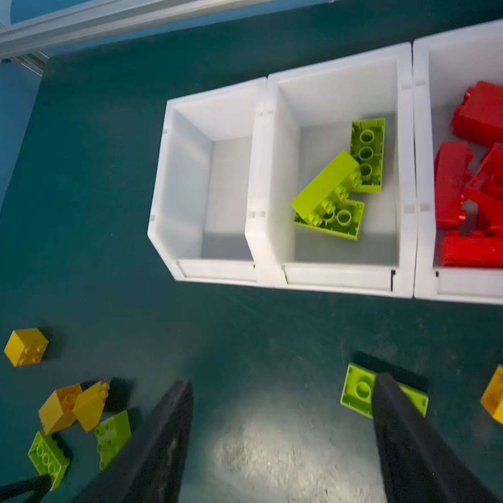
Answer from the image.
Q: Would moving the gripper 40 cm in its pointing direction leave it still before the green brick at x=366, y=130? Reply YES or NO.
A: NO
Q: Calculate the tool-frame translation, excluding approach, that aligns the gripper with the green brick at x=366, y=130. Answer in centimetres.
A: 8.5 right; 5.7 up
